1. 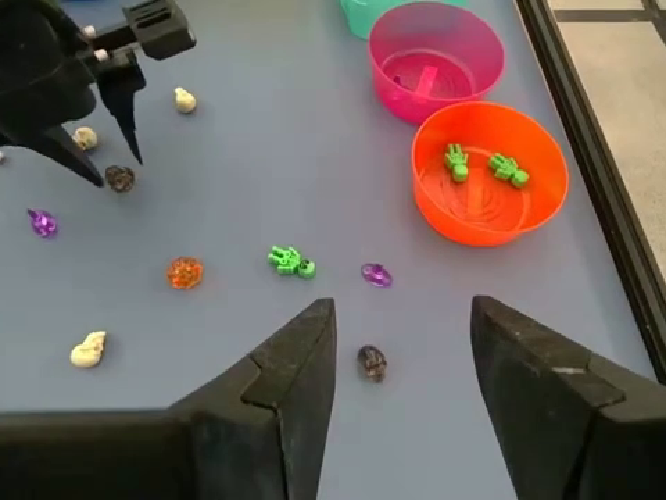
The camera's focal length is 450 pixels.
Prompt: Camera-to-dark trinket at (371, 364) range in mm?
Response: 296 millimetres.

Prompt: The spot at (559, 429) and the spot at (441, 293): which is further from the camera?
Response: The spot at (441, 293).

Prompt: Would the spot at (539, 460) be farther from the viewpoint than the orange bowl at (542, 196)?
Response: No.

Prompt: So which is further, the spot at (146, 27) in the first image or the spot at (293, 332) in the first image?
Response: The spot at (146, 27) in the first image.

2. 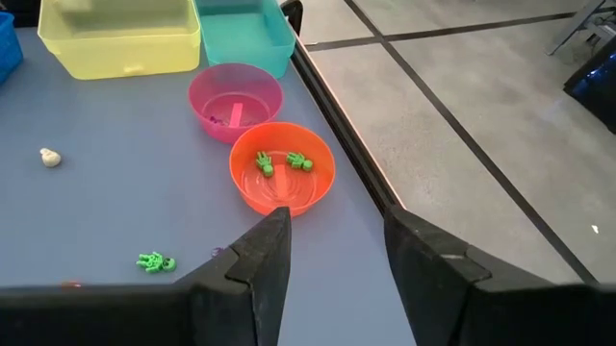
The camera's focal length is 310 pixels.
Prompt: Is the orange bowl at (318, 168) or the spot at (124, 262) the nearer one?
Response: The spot at (124, 262).

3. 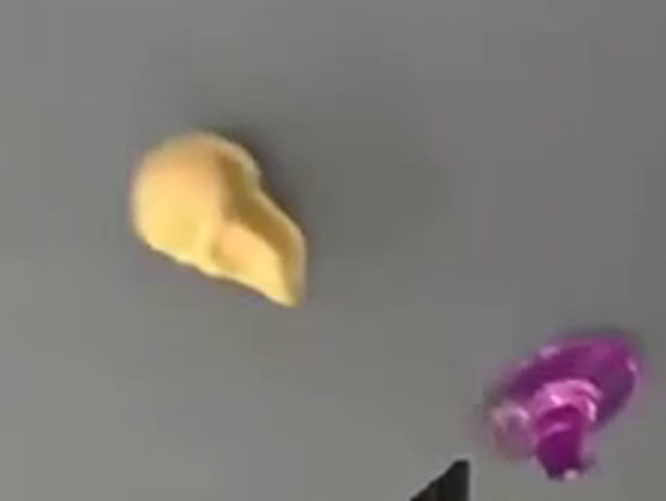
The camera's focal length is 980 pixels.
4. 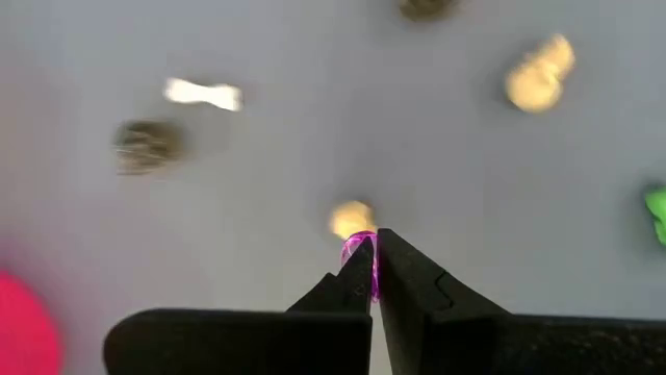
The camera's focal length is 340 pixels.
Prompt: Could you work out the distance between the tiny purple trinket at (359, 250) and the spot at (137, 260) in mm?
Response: 127 millimetres.

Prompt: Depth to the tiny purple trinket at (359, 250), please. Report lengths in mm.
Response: 89 millimetres.

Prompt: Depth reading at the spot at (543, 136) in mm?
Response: 129 millimetres.

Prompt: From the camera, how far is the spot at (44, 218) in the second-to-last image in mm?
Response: 142 millimetres.

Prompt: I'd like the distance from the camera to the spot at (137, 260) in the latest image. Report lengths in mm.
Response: 163 millimetres.

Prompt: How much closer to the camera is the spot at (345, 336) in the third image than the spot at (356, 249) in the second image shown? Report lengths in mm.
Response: 217 millimetres.

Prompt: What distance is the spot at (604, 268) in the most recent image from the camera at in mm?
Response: 142 millimetres.

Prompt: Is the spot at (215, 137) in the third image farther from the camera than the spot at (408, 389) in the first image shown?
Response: No.

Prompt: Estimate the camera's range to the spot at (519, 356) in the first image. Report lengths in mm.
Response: 77 millimetres.

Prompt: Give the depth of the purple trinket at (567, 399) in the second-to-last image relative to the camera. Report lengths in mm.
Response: 131 millimetres.

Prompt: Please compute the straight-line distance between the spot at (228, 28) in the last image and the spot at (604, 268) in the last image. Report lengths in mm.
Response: 183 millimetres.

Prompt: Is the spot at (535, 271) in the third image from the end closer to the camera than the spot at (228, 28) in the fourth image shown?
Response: No.

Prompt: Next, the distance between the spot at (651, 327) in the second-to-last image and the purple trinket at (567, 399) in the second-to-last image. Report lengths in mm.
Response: 15 millimetres.

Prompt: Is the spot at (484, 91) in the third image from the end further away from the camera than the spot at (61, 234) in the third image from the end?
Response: Yes.

